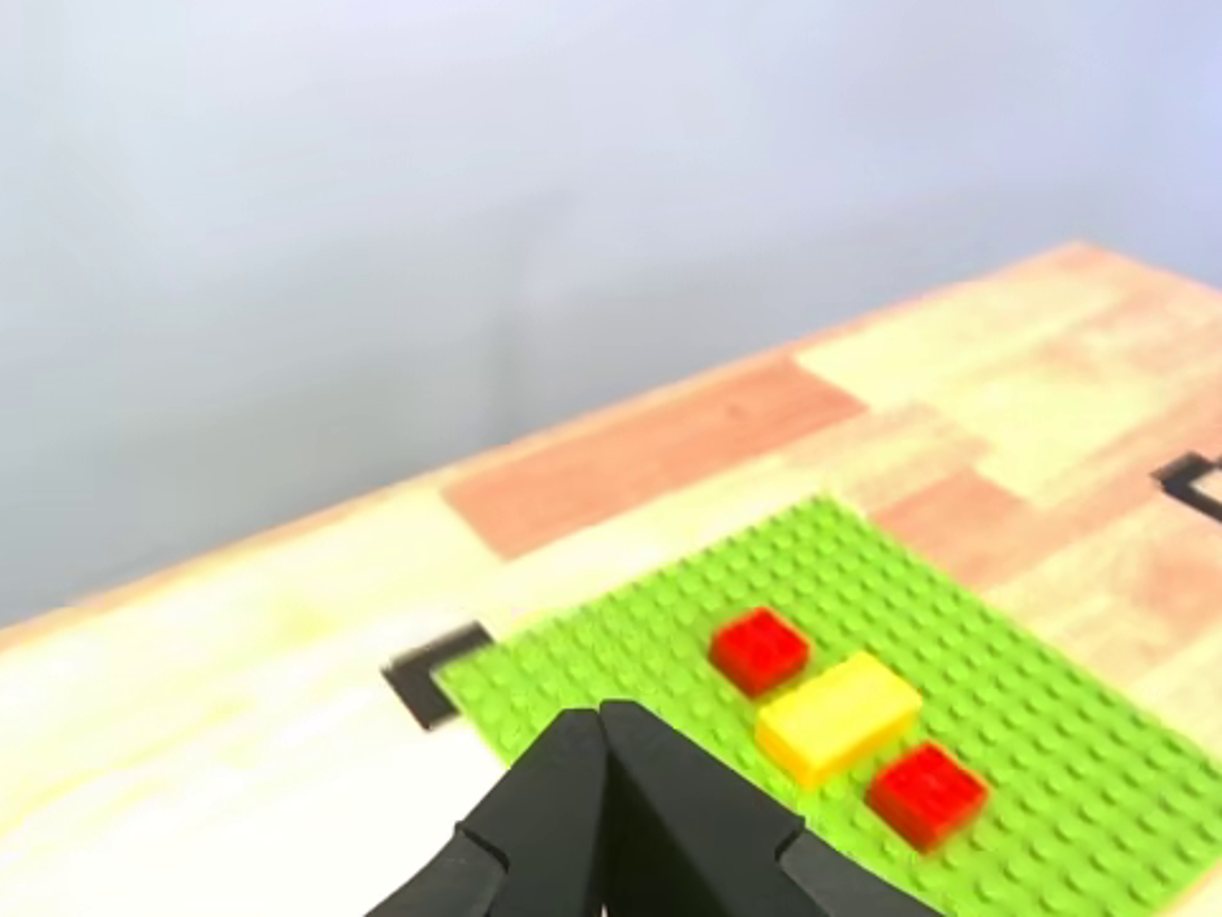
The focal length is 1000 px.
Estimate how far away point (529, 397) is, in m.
1.313
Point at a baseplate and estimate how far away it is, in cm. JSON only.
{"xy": [1055, 709], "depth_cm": 44.3}
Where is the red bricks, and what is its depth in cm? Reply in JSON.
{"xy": [758, 643], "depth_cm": 44.4}
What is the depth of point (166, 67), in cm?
87.0
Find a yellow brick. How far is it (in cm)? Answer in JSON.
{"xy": [834, 715], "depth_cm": 41.4}
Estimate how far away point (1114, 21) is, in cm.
148.6
